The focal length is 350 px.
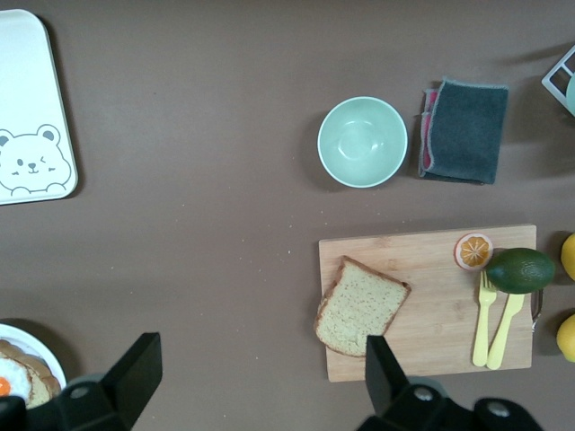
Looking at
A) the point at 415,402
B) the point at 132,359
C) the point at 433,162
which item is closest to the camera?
the point at 415,402

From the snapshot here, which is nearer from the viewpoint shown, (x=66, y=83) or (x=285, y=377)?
(x=66, y=83)

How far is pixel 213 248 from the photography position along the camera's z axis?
0.550 meters

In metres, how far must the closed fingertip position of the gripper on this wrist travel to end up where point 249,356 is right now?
0.456

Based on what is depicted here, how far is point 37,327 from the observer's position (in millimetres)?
579

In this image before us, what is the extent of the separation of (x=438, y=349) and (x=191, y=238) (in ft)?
1.426

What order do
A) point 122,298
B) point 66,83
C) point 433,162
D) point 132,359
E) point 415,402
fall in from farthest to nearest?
point 122,298
point 66,83
point 433,162
point 132,359
point 415,402

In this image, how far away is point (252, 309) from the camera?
22.32 inches

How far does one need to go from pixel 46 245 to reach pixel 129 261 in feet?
0.451

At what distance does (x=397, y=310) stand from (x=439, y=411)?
457mm

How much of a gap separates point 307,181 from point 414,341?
30.9 centimetres

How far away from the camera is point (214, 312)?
568 mm

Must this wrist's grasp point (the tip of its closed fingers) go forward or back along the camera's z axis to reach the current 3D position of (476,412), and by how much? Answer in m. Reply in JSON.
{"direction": "back", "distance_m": 0.067}

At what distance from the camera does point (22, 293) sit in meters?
0.569

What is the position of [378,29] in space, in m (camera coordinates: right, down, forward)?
(0.127, -0.268, 0.492)

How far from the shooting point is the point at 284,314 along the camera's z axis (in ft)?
1.863

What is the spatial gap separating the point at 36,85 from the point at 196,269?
1.185 feet

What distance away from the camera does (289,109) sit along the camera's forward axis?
1.683ft

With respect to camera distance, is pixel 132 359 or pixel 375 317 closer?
pixel 132 359

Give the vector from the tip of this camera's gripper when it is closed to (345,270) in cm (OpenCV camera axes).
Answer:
(9.4, 2.0, 35.4)

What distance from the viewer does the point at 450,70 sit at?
1.638 ft

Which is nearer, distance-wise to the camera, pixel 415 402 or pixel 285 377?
pixel 415 402

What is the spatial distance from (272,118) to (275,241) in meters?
0.189

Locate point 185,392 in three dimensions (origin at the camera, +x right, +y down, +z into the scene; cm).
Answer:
(-17.9, 30.3, 59.4)

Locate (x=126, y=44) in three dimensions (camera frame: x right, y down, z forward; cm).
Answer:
(-23.8, -25.2, 50.2)

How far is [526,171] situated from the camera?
52.1 centimetres

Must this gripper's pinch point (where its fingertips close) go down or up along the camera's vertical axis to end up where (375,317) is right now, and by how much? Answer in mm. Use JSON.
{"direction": "down", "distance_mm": 94}
